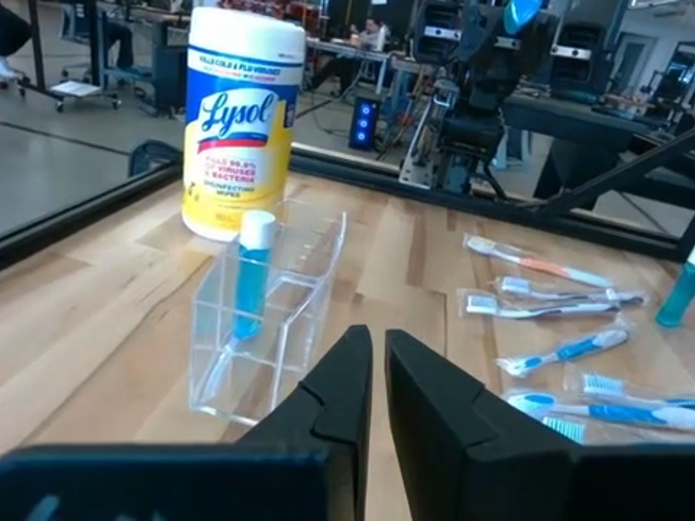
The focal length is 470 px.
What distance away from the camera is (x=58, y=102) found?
381.7cm

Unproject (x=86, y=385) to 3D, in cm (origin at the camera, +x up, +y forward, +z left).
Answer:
(-8.1, 29.4, 16.8)

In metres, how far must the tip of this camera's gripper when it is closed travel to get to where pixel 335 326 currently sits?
0.298

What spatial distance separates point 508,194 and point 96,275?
63.6cm

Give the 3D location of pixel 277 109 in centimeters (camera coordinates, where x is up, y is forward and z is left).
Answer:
(14.4, 44.8, 6.7)

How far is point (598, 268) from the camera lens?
635 mm

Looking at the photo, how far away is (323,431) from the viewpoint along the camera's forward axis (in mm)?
60

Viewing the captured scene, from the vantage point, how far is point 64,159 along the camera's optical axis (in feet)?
9.447

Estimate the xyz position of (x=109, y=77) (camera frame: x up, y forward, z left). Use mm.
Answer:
(1576, 3976, 2052)

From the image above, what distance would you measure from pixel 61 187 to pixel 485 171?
257.8 cm

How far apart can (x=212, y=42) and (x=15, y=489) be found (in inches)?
17.43

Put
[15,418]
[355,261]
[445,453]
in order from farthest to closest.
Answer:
[355,261] > [15,418] > [445,453]

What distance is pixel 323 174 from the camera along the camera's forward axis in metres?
0.773

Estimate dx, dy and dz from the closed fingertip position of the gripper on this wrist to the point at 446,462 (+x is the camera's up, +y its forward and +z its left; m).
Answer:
(-0.008, -0.044, -0.007)

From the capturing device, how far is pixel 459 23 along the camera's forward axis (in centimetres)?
50.4

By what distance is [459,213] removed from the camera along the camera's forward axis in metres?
0.733

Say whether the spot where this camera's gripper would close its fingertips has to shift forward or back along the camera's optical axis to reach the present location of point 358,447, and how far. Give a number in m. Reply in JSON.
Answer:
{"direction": "back", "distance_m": 0.048}

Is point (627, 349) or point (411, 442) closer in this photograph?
point (411, 442)

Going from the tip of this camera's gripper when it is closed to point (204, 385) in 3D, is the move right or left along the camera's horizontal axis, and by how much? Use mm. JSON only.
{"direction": "left", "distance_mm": 103}

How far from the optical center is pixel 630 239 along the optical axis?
72.2cm

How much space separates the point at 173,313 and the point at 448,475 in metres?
0.346

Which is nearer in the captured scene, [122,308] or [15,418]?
[15,418]

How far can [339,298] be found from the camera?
0.445m

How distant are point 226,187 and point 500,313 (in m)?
0.301

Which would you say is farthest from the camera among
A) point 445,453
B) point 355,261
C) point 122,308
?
point 355,261

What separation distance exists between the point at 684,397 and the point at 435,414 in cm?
44.0
